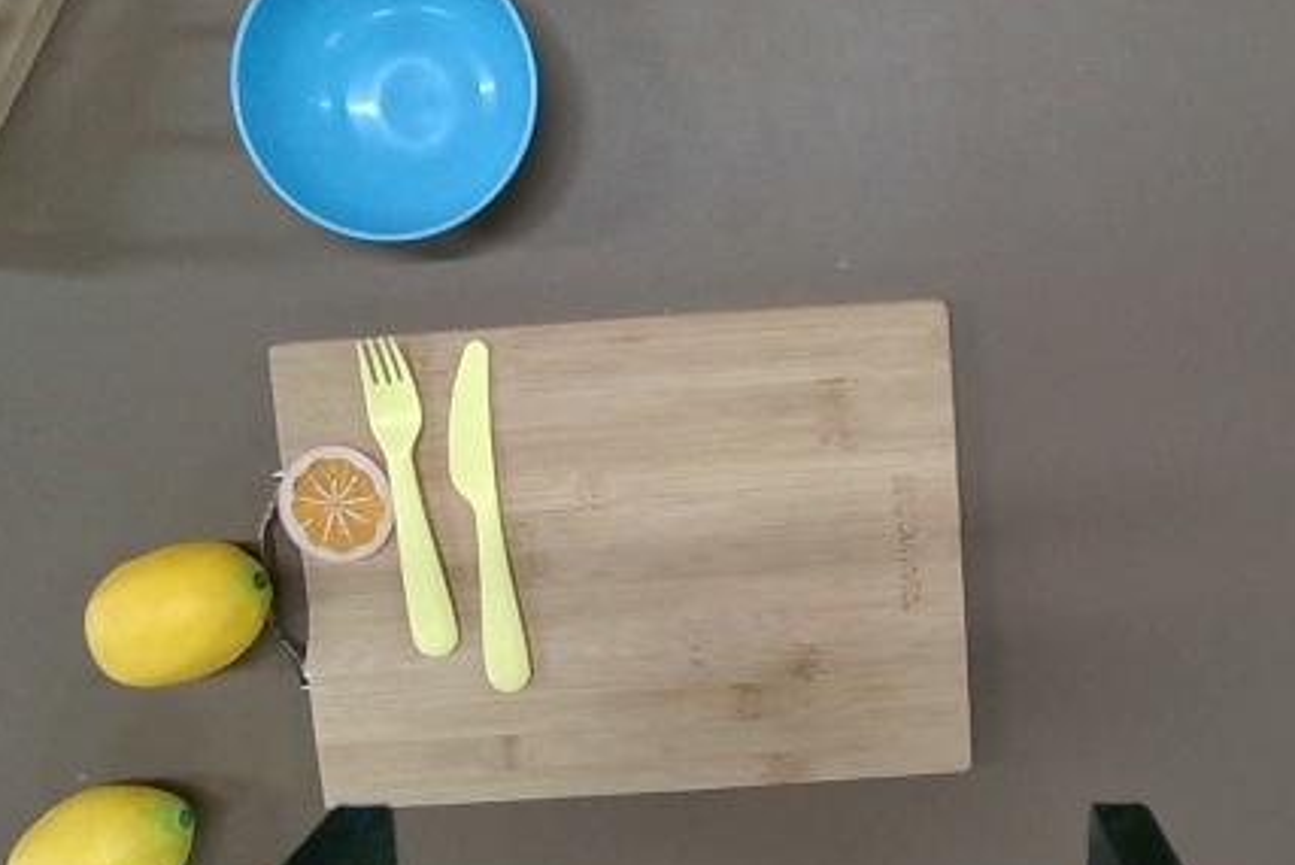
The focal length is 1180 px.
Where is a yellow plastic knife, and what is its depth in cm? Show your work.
Position in the image: (468, 432)
Edge pixels: (462, 354), (507, 691)
Apparent size = sqrt((507 - 462)^2 + (691 - 354)^2) = 340 px
Physical size ≈ 16.8 cm
Depth = focal length * physical size / apparent size = 1180 * 16.8 / 340 = 58.3 cm
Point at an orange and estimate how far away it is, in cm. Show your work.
Position in the image: (335, 496)
Edge pixels: (336, 447), (336, 563)
Apparent size = 563 - 447 = 116 px
Physical size ≈ 5.7 cm
Depth = focal length * physical size / apparent size = 1180 * 5.7 / 116 = 58.0 cm
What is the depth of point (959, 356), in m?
0.580
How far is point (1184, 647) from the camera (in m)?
0.597
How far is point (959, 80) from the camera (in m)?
0.565
